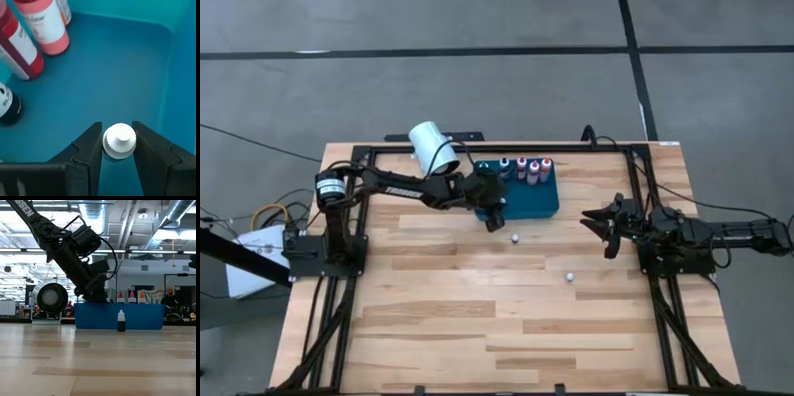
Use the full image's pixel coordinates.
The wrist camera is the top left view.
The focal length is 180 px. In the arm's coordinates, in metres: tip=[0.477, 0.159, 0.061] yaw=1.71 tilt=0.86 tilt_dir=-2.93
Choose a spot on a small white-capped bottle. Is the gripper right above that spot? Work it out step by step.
Small white-capped bottle: pixel (118, 140)
Going straight down, the gripper lands at: (118, 130)
Gap right in the image ≈ 0.000 m
Gap up in the image ≈ -0.013 m
Image right, in the arm's axes = (cos(yaw), sin(yaw)) = (cos(1.71), sin(1.71)) = (-0.139, 0.990)
Image up, in the arm's axes = (-sin(yaw), cos(yaw)) = (-0.990, -0.139)
Move = gap right × image right + gap up × image up = 0.000 × (-0.139, 0.990) + (-0.013) × (-0.990, -0.139) = (0.013, 0.002) m
Goal = tip + move = (0.477, 0.159) + (0.013, 0.002) = (0.490, 0.161) m
Length of the move = √(0.013² + 0.002²) = 0.013 m
Lined up (within 0.02 m)? 0.013 < 0.02, so yes
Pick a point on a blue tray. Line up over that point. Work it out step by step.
Blue tray: pixel (145, 71)
Going straight down, the gripper lands at: (118, 130)
Gap right in the image ≈ 0.033 m
Gap up in the image ≈ 0.081 m
Image right, in the arm's axes = (cos(yaw), sin(yaw)) = (cos(1.71), sin(1.71)) = (-0.139, 0.990)
Image up, in the arm's axes = (-sin(yaw), cos(yaw)) = (-0.990, -0.139)
Move = gap right × image right + gap up × image up = 0.033 × (-0.139, 0.990) + 0.081 × (-0.990, -0.139) = (-0.085, 0.021) m
Goal = tip + move = (0.477, 0.159) + (-0.085, 0.021) = (0.392, 0.180) m
Length of the move = √((-0.085)² + 0.021²) = 0.088 m
Already lined up (within 0.02 m)? 0.088 ≥ 0.02, so no
